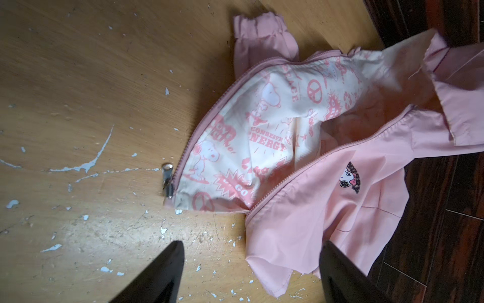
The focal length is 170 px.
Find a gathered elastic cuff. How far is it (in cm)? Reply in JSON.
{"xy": [257, 28], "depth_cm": 21.3}
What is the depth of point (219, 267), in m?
0.25
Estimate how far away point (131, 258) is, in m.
0.19
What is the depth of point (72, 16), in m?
0.14
